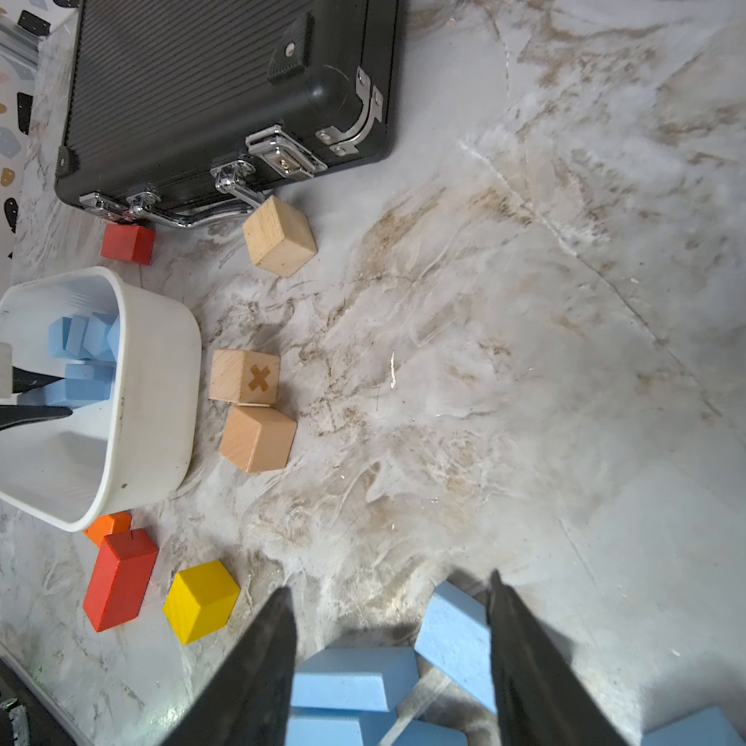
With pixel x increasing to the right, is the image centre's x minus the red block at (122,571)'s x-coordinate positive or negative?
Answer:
positive
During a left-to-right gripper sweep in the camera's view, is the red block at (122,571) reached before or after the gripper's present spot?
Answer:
before
